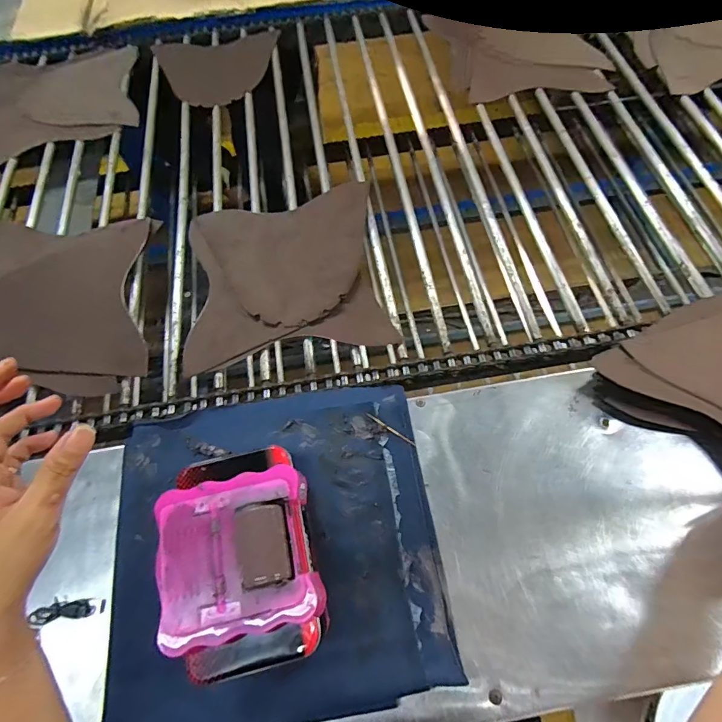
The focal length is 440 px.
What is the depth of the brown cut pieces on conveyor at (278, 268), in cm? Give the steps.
Endpoints: (182, 370), (401, 336)
Real size ≈ 30.7 cm
Apparent size = √((401 - 182)² + (370 - 336)²) = 222 px
Depth = focal length × real size / apparent size = 440 × 30.7 / 222 = 60.8 cm
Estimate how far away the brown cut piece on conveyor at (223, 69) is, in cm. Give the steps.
Endpoints: (152, 52), (278, 37)
Real size ≈ 24.0 cm
Apparent size = √((278 - 152)² + (52 - 37)²) = 127 px
Depth = focal length × real size / apparent size = 440 × 24.0 / 127 = 83.1 cm
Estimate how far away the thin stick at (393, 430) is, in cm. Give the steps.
Endpoints: (366, 414), (416, 447)
Real size ≈ 6.5 cm
Apparent size = √((416 - 366)² + (447 - 414)²) = 60 px
Depth = focal length × real size / apparent size = 440 × 6.5 / 60 = 47.7 cm
